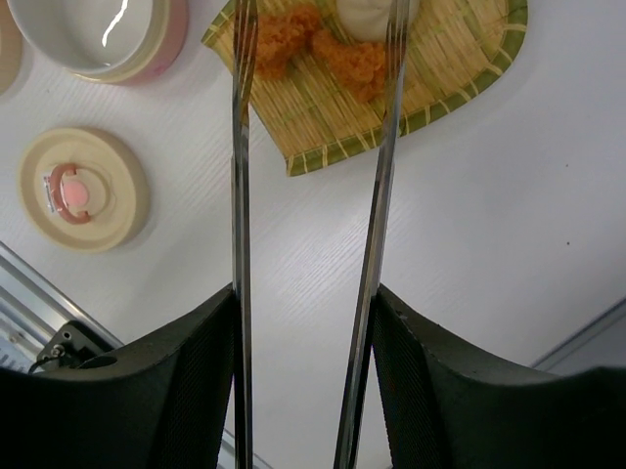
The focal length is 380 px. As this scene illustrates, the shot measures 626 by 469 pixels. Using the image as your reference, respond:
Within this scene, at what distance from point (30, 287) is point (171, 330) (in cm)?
39.3

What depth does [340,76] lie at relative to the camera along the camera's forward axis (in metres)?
0.28

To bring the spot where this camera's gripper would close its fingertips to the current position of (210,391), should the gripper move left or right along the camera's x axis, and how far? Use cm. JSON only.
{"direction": "left", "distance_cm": 2.4}

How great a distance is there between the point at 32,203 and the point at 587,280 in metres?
0.51

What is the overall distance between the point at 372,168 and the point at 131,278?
0.26 meters

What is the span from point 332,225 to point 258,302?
4.19 inches

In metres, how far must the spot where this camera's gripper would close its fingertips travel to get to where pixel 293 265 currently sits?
0.21

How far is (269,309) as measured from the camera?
0.38m

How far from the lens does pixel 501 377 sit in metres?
0.06

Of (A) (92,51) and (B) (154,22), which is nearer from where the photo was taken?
(B) (154,22)

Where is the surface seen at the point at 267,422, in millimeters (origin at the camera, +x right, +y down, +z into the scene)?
(-49, 201, 414)

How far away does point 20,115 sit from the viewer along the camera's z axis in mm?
345

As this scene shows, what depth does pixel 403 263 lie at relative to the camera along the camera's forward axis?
0.35 metres

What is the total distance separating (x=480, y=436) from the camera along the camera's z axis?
0.06 meters

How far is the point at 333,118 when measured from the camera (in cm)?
30.3

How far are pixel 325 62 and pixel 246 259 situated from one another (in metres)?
0.19

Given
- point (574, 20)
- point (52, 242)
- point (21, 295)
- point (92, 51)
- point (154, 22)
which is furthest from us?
point (21, 295)

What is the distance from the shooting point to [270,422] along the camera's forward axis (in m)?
0.41

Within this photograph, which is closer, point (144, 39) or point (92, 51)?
point (144, 39)

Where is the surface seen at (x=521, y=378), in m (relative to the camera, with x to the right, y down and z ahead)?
(0.034, 0.023, 0.062)

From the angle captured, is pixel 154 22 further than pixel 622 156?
No

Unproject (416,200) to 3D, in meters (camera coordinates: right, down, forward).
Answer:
(0.090, -0.032, 0.335)

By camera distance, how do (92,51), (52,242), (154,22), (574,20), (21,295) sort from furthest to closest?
(21,295), (52,242), (92,51), (574,20), (154,22)

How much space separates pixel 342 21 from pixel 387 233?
0.570 feet

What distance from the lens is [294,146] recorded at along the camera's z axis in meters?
0.31

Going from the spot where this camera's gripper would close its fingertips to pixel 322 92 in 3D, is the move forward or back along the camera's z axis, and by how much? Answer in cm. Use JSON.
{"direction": "forward", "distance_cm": 15.3}

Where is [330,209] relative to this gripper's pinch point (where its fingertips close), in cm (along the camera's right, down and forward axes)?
(1.9, -4.5, 19.5)
